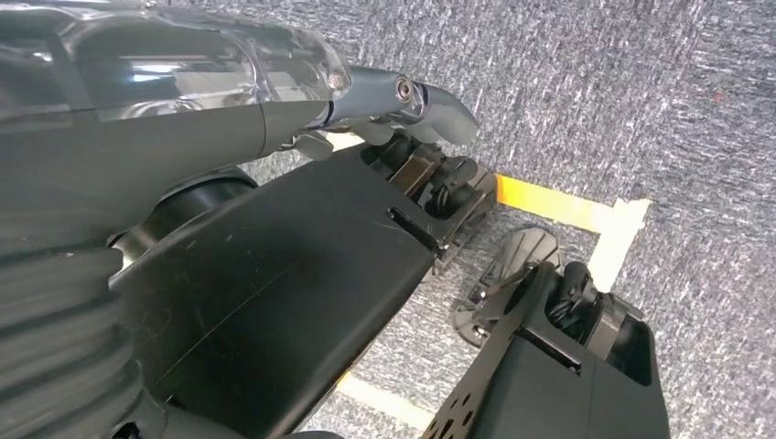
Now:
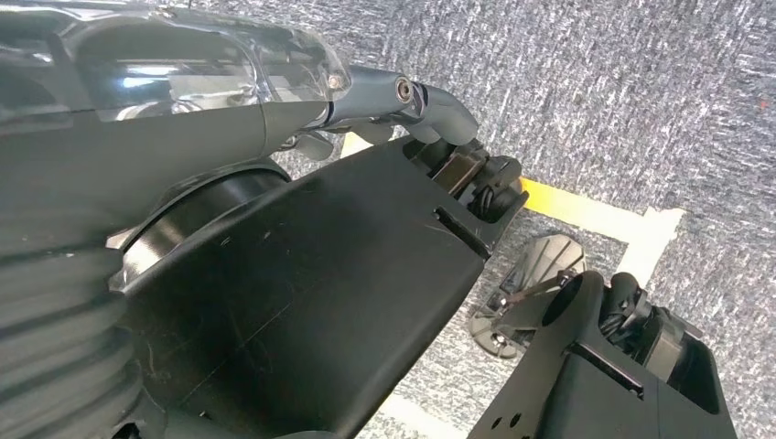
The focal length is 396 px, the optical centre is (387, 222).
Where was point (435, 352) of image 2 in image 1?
[421, 346]
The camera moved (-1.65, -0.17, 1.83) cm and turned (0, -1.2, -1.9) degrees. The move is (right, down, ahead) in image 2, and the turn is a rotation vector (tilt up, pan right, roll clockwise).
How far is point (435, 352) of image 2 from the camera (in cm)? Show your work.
Same point in image 1: (421, 346)
Lens distortion: small
Corrected for the turn = (421, 346) rotated by (0, 1.2, 1.9) degrees = (425, 347)
Disparity in x = 425 - 435 = -10 px
Pixels from centre = 425 - 387 = 38 px
Depth = (focal length × move right - pixels from centre × move ahead) / disparity = (396 × (-1.65) - 38 × 1.83) / (-10) = (-653.4 - 69.54) / (-10) = -722.94 / (-10) = 72.3 cm
